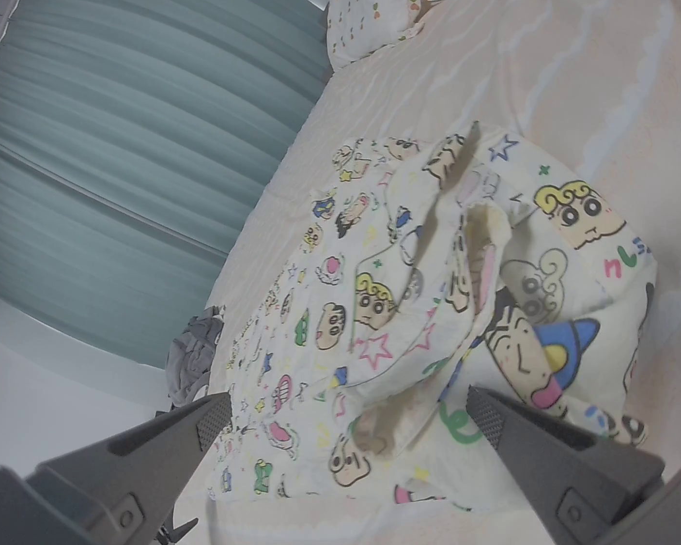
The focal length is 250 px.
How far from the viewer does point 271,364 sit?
34.2cm

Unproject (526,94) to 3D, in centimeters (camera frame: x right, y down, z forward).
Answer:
(15.0, -14.3, 14.5)

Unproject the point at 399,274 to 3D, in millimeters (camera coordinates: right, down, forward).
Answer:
(47, 2, 195)

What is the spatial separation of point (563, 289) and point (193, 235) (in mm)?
1878

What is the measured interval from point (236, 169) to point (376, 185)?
1468mm

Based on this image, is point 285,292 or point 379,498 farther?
point 285,292

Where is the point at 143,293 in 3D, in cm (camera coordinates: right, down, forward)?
(-157.2, 17.1, 167.8)

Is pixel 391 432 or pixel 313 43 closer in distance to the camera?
pixel 391 432

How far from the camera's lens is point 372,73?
1.675 feet

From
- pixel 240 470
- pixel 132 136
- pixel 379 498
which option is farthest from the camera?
pixel 132 136

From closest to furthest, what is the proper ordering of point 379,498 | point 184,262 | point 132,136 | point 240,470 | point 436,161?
1. point 379,498
2. point 436,161
3. point 240,470
4. point 132,136
5. point 184,262

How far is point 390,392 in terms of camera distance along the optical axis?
0.131 metres

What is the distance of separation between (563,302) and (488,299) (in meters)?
0.037

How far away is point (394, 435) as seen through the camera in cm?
12.9

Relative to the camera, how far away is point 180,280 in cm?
170.9

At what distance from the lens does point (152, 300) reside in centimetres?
173.1

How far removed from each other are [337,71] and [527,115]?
110.0 centimetres

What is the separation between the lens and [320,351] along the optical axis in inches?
9.48

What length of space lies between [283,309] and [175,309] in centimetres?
195.1

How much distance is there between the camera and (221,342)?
0.748m

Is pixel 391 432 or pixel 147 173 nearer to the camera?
pixel 391 432

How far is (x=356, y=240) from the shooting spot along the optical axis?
271 millimetres

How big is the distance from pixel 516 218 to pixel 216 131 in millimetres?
1632
